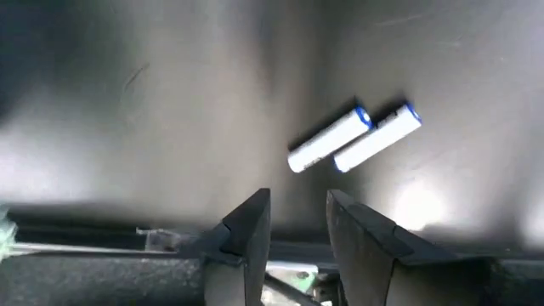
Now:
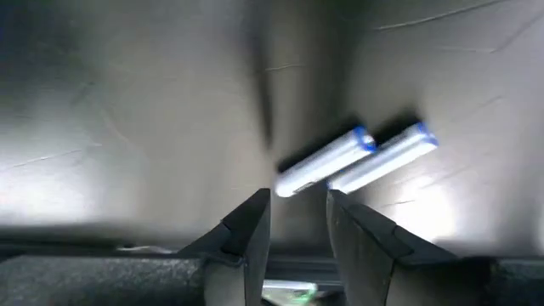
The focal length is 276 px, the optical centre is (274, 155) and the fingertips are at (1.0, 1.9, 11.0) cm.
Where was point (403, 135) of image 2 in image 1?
[395, 114]
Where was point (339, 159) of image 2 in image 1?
[342, 135]
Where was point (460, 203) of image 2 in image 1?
[446, 185]
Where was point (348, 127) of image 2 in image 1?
[349, 106]
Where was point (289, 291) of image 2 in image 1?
[293, 273]
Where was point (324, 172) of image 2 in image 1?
[330, 147]
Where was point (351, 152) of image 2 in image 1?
[352, 128]
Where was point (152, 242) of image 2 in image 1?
[167, 224]
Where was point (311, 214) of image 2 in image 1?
[316, 194]
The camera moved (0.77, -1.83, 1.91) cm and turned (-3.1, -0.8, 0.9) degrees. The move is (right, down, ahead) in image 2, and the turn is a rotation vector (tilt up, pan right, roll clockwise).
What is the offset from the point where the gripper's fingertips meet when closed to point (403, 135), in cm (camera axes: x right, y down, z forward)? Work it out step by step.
In image 1: (395, 114)
Lens distortion: small
With the camera's turn undone = (395, 114) rotated by (3.1, 0.8, -0.9) degrees = (400, 96)
Shift in y = 96 - 135 = -39 px
Pixels from centre = 96 - 155 = -59 px
Depth = (focal length × move down - pixels from centre × move ahead) / shift = (276 × (-1.83) - (-59) × 1.91) / (-39) = (-505.08 - (-112.69)) / (-39) = -392.39 / (-39) = 10.1 cm
Right of the camera = (x - centre x) × depth / focal length = (403 - 274) × 10.1 / 276 = 4.7 cm
Down from the camera = (y - centre y) × depth / focal length = (135 - 155) × 10.1 / 276 = -0.7 cm
From the fingertips = (right, down, depth) - fingertips = (4.7, -0.7, 10.1) - (1.0, 1.9, 11.0) = (3.7, -2.6, -0.9) cm
Would closing now pinch that exact spot? no
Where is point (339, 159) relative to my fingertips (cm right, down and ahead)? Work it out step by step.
In image 1: (342, 135)
Lens distortion: small
With the camera's turn undone = (342, 135) rotated by (3.1, 0.8, -0.9) degrees = (346, 119)
Shift in y = 119 - 159 = -40 px
Pixels from centre = 119 - 155 = -36 px
Depth = (focal length × move down - pixels from centre × move ahead) / shift = (276 × (-1.83) - (-36) × 1.91) / (-40) = (-505.08 - (-68.76)) / (-40) = -436.32 / (-40) = 10.9 cm
Right of the camera = (x - centre x) × depth / focal length = (339 - 274) × 10.9 / 276 = 2.6 cm
Down from the camera = (y - centre y) × depth / focal length = (159 - 155) × 10.9 / 276 = 0.2 cm
From the fingertips = (right, down, depth) - fingertips = (2.6, 0.2, 10.9) - (1.0, 1.9, 11.0) = (1.6, -1.7, -0.1) cm
Would closing now pinch that exact spot? maybe
